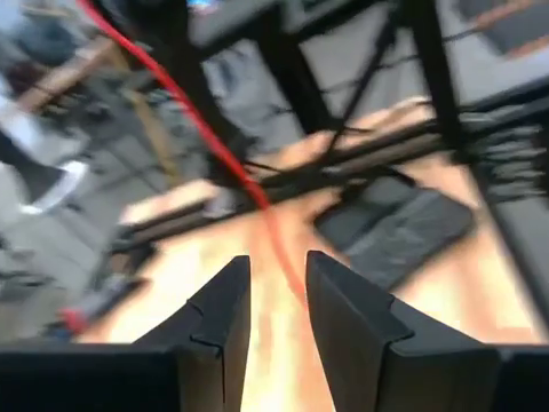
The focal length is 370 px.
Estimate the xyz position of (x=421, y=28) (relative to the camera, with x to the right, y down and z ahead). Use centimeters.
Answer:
(18.1, -22.1, 47.6)

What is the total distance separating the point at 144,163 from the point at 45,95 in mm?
938

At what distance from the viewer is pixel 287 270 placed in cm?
57.0

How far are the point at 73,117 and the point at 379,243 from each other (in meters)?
3.70

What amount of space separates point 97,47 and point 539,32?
2.64m

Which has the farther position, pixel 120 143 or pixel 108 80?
pixel 120 143

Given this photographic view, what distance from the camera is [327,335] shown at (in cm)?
8.8

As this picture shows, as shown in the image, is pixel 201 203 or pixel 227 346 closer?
pixel 227 346

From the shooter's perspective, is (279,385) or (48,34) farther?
(48,34)

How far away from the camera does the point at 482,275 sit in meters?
0.43

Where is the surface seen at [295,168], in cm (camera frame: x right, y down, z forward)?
(3.8, -7.1, 71.5)

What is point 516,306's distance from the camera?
0.39 meters

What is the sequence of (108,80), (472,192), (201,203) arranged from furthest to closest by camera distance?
(108,80)
(201,203)
(472,192)

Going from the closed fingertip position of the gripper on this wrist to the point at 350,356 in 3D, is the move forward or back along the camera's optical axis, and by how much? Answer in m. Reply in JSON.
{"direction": "back", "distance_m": 0.034}

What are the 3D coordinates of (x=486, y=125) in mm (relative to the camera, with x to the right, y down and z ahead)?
(305, -116, 560)

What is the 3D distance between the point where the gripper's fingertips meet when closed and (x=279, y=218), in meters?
0.56

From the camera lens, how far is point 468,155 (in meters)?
0.56

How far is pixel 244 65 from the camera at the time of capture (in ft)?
8.90

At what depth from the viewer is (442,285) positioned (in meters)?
0.44

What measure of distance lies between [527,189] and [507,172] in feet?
0.17

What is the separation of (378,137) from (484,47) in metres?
1.81

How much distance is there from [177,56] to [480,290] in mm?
468

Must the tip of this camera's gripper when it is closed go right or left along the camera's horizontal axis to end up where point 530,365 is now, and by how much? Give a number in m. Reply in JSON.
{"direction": "right", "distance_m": 0.024}

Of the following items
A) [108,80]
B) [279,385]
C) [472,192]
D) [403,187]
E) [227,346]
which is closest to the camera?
[227,346]

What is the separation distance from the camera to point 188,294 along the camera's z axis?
635mm

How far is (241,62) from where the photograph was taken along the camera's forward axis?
2.70 metres

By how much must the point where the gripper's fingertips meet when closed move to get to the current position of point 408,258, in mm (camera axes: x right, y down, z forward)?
(163, 44, 359)
